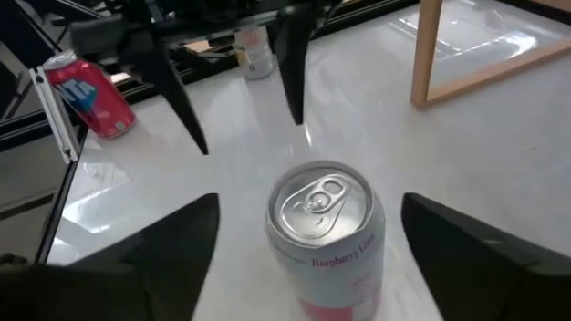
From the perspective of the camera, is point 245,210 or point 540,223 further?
point 245,210

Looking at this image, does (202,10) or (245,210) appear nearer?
(202,10)

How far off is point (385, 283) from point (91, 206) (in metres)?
0.353

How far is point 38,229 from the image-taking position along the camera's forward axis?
0.364 m

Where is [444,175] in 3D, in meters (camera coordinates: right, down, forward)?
(0.155, 0.015, 0.290)

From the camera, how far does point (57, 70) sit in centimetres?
37.9

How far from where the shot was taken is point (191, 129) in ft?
0.700

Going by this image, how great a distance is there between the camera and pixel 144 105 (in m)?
0.518

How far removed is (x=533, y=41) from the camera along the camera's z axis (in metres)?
0.400

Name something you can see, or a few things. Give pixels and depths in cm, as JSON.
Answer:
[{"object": "can", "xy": [326, 237], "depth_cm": 13.6}]

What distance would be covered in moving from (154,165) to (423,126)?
342 millimetres

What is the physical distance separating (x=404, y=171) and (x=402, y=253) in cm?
8.9

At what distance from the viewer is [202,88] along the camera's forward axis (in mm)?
512

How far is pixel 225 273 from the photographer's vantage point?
271 millimetres

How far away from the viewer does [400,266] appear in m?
0.240

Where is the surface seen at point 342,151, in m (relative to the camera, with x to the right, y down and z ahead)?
(0.065, -0.010, 0.340)

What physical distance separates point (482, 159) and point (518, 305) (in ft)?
0.900

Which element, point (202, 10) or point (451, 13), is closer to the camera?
point (202, 10)
